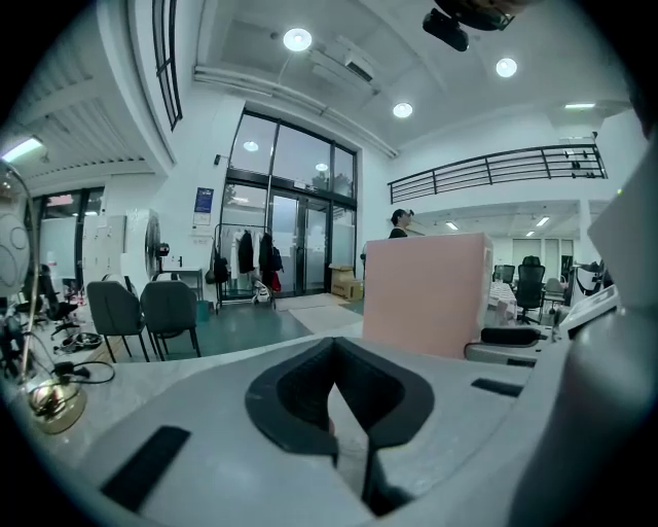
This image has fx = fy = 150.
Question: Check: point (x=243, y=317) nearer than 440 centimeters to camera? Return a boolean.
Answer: True

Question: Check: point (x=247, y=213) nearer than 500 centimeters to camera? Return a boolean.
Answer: True

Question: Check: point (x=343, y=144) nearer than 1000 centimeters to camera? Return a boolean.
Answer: True

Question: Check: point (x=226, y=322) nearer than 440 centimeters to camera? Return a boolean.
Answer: True

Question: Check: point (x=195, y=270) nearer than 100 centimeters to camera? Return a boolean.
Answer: False

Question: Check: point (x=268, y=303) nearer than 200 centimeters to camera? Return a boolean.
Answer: False

